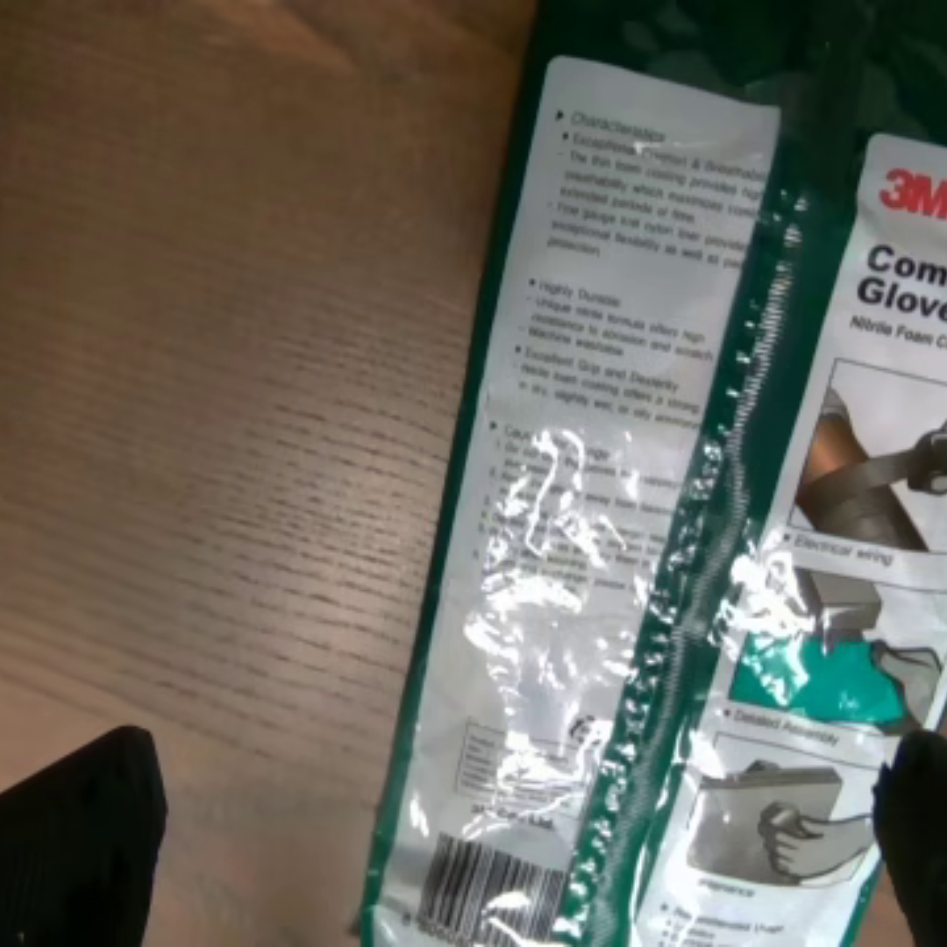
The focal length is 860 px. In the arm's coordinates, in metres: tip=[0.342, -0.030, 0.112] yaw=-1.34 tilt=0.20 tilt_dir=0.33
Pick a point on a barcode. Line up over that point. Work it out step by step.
Barcode: at (487, 895)
Where the gripper would land: (519, 502)
Error right in the picture ≈ -0.006 m
Error up in the picture ≈ -0.110 m
Picture right, in the arm's axes = (cos(yaw), sin(yaw)) = (cos(-1.34), sin(-1.34)) = (0.229, -0.973)
Picture up, in the arm's axes = (-sin(yaw), cos(yaw)) = (0.973, 0.229)
Move = error right × picture right + error up × picture up = -0.006 × (0.229, -0.973) + (-0.110) × (0.973, 0.229) = (-0.108, -0.019) m
Goal = tip + move = (0.342, -0.030) + (-0.108, -0.019) = (0.234, -0.049) m
Distance to move = √((-0.108)² + (-0.019)²) = 0.110 m
Lined up before moving (within 0.02 m)? 0.110 ≥ 0.02, so no
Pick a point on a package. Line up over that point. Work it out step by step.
Package: at (832, 185)
Where the gripper would land: (519, 502)
Error right in the picture ≈ 0.065 m
Error up in the picture ≈ 0.071 m
Picture right, in the arm's axes = (cos(yaw), sin(yaw)) = (cos(-1.34), sin(-1.34)) = (0.229, -0.973)
Picture up, in the arm's axes = (-sin(yaw), cos(yaw)) = (0.973, 0.229)
Move = error right × picture right + error up × picture up = 0.065 × (0.229, -0.973) + 0.071 × (0.973, 0.229) = (0.084, -0.047) m
Goal = tip + move = (0.342, -0.030) + (0.084, -0.047) = (0.426, -0.077) m
Distance to move = √(0.084² + (-0.047)²) = 0.096 m
Lined up before moving (within 0.02 m)? 0.096 ≥ 0.02, so no
